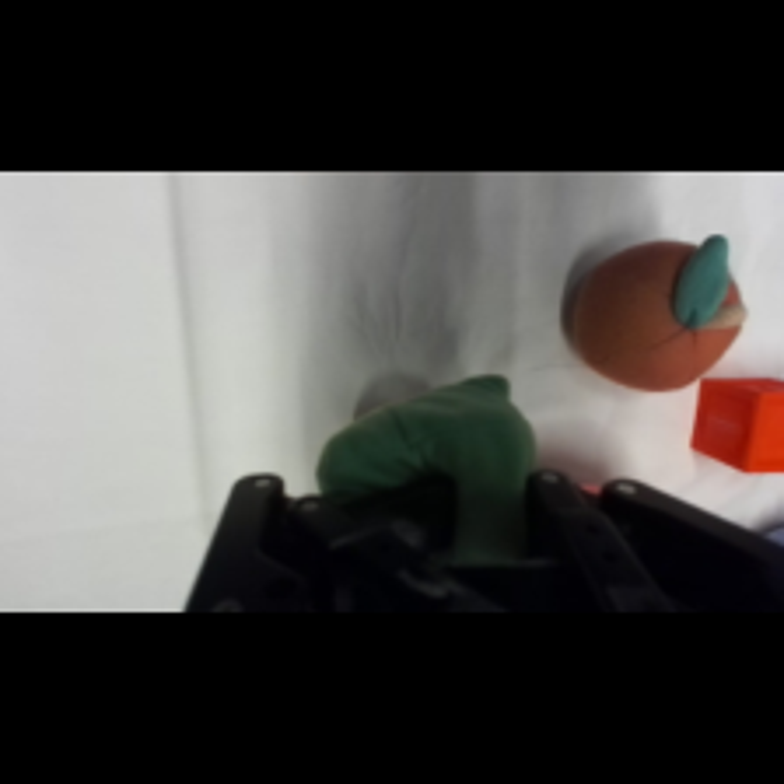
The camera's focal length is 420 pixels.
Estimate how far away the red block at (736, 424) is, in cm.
29.1
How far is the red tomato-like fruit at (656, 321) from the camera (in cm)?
25.5
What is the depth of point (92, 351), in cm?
30.4
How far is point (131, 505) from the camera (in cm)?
33.1
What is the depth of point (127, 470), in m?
0.324
